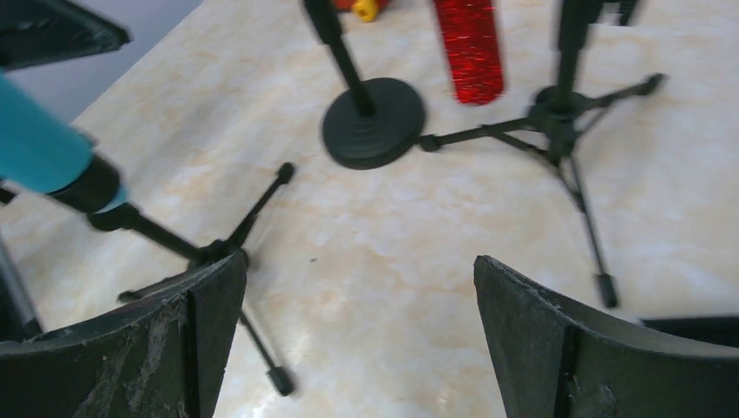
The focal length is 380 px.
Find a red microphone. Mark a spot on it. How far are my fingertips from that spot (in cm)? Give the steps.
Where the fingertips would meet: at (359, 263), depth ≈ 14.9 cm
Red microphone: at (465, 16), depth ≈ 23.0 cm
Forward = object depth - fingertip depth = 23.0 - 14.9 = 8.1 cm
Right of the fingertips ≈ 6.3 cm
Down from the fingertips ≈ -14.0 cm
Distance = √(forward² + right² + down²) = √(8.1² + 6.3² + (-14.0)²) = 17.4 cm
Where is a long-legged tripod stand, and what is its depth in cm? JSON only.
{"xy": [560, 106], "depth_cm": 23.6}
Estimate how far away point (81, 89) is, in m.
0.641
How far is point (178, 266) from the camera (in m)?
0.379
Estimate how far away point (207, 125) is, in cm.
48.1
